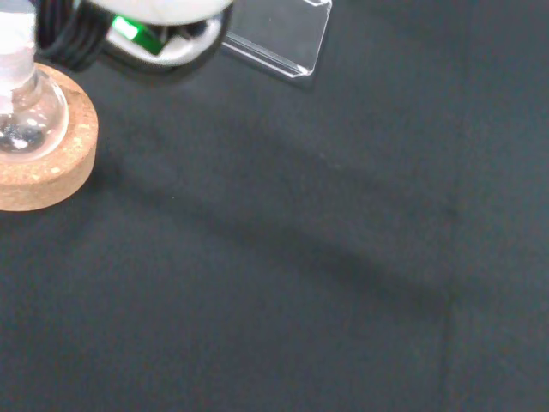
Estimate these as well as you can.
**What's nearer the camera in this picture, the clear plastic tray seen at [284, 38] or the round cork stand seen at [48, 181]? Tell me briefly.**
Looks like the round cork stand.

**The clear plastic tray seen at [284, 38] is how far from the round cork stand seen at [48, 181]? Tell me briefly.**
Around 0.230 metres, point to point.

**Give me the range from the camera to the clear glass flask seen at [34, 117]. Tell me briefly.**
It's roughly 0.261 metres from the lens.

